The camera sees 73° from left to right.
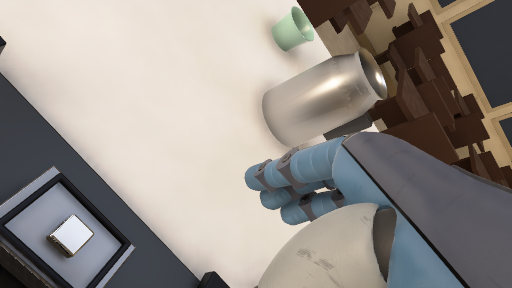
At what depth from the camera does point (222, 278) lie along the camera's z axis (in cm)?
39.3

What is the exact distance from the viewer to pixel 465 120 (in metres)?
3.863

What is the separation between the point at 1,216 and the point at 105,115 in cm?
15.5

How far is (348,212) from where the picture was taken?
8.1 cm

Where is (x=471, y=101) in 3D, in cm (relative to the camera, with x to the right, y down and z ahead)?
(258.5, -51.0, 416.9)

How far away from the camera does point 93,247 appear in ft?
0.835

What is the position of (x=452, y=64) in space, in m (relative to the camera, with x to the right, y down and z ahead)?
(2.346, -0.949, 4.151)

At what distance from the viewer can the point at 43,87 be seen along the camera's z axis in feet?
1.045

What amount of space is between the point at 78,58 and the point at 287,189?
0.286m

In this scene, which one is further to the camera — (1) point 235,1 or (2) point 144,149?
(1) point 235,1

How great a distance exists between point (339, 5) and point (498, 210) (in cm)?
202.3

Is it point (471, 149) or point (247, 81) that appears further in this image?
point (471, 149)

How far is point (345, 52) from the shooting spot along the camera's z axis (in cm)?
388.7

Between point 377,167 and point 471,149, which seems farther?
point 471,149

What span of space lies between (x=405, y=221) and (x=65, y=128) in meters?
0.325

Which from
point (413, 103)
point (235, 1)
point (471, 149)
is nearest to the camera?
point (235, 1)

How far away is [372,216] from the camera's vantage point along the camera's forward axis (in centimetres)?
7.8

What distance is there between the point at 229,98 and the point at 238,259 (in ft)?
0.751

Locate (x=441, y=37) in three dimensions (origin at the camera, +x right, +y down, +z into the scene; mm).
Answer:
(2086, -1198, 3910)

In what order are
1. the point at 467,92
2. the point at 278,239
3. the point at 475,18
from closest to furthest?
the point at 278,239 < the point at 475,18 < the point at 467,92

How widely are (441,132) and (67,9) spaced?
7.049 feet

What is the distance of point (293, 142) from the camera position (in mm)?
574

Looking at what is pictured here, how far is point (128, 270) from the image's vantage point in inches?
11.97
